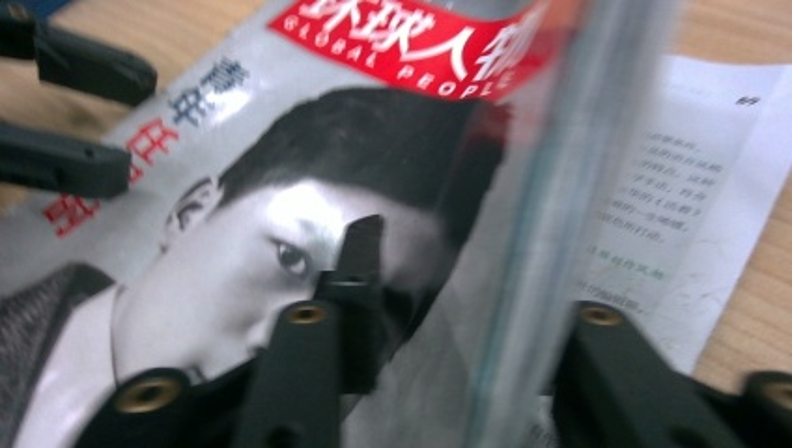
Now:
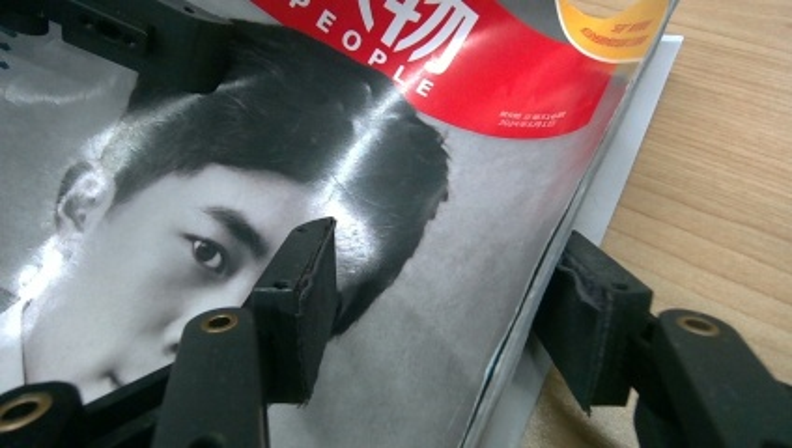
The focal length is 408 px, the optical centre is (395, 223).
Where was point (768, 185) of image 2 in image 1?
out of view
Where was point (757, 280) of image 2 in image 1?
out of view
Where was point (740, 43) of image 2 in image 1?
out of view
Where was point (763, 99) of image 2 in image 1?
out of view
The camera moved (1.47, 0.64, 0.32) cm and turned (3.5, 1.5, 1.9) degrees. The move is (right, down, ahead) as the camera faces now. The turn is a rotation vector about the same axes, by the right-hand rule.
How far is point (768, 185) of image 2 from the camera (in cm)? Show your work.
Same point in image 1: out of view, so can't triangulate
Estimated depth ≈ 11.6 cm
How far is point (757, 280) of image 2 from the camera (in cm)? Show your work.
Same point in image 1: out of view, so can't triangulate
Estimated depth ≈ 10.2 cm
